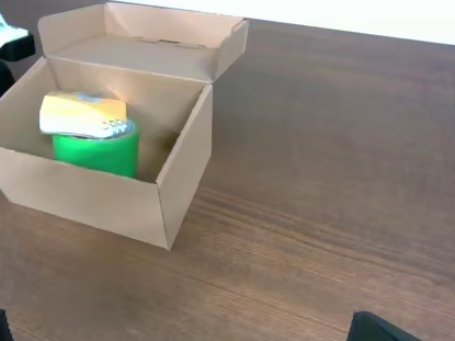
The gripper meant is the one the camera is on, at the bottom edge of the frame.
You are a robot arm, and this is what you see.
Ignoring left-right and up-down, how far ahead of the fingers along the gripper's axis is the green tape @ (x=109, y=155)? About 260 millimeters along the axis.
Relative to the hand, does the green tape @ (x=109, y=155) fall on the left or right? Left for the green tape @ (x=109, y=155).
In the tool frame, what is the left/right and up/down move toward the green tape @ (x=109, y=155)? You'd move 71 millimeters to the left and 37 millimeters down.
